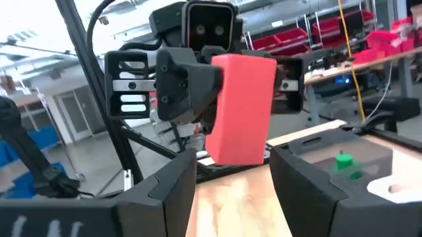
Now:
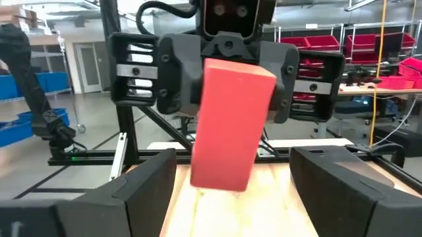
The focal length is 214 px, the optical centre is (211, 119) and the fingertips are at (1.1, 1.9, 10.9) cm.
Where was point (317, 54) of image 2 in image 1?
[281, 59]
